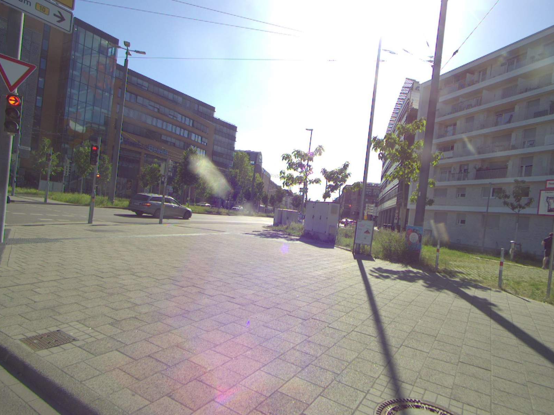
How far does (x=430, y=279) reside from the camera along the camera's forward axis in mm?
8596

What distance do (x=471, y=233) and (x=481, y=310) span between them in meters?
38.3

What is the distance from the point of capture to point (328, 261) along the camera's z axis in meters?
9.84

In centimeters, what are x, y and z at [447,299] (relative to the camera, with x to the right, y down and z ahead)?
(328, 170, 643)

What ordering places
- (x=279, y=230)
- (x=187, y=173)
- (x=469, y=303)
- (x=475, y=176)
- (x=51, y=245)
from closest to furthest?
1. (x=469, y=303)
2. (x=51, y=245)
3. (x=279, y=230)
4. (x=187, y=173)
5. (x=475, y=176)

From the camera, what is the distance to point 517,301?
6804mm

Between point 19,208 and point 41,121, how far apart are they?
53.9m

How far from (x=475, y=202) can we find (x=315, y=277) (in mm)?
38235

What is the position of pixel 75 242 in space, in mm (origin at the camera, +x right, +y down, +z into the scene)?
(-5146, 873, 8863)

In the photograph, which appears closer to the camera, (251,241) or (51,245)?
(51,245)

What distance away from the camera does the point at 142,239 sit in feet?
35.0

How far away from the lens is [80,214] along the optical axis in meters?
19.0

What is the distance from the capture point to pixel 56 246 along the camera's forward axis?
803 cm

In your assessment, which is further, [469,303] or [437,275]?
[437,275]

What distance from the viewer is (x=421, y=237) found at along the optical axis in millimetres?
11566

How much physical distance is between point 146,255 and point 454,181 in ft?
137

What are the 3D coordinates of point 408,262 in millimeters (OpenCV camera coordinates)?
(4327, 1753, 11099)

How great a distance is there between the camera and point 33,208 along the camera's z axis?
1854cm

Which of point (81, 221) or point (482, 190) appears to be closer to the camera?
point (81, 221)

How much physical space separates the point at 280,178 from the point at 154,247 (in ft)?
51.9

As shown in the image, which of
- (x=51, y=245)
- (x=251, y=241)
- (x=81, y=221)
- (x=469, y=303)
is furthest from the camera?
(x=81, y=221)

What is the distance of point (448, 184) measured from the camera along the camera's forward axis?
41.8m

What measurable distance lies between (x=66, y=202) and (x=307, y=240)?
20113mm
